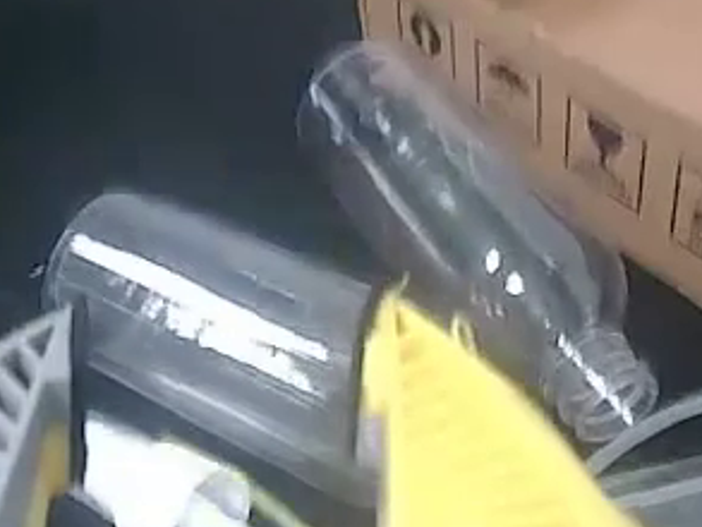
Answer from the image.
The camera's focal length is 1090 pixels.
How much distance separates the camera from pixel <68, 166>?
That's 32.4 centimetres.
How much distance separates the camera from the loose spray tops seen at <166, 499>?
That's 22.1 centimetres.
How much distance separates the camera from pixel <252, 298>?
That's 23.2 centimetres.
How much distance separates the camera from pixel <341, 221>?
That's 30.0 centimetres.
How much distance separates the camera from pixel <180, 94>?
That's 34.2 centimetres.
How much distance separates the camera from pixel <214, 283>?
That's 23.5 centimetres.
